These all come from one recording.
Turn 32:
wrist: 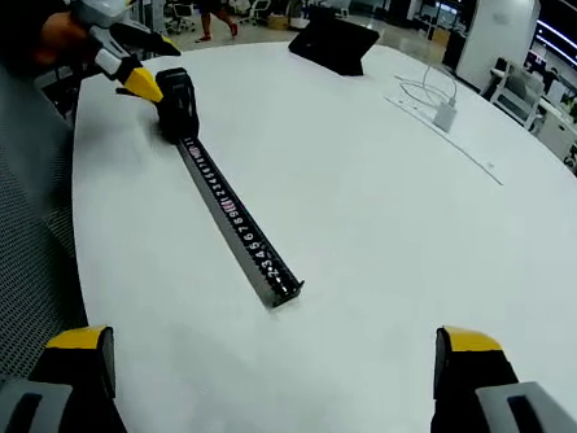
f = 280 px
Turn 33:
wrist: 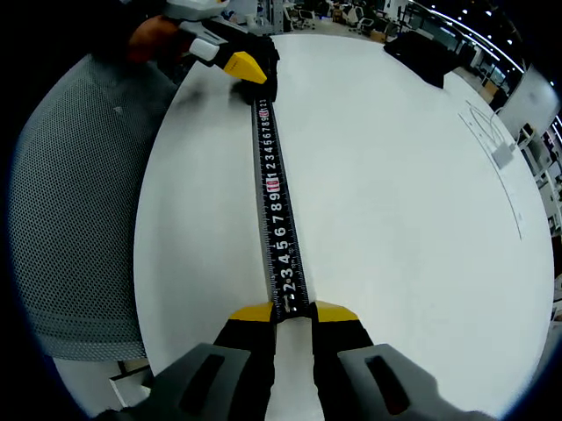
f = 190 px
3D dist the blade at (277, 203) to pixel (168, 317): 5 in
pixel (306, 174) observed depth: 7 in
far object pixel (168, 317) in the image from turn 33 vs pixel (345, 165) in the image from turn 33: pixel (345, 165) in the image from turn 33
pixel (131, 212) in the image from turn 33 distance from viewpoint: 6 in
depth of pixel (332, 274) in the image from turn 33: 5 in
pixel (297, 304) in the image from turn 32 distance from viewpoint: 8 in
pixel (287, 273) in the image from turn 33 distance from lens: 5 in
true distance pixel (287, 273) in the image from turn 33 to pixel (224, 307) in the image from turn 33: 2 in
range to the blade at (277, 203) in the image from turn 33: 6 in
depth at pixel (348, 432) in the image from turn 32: 6 in
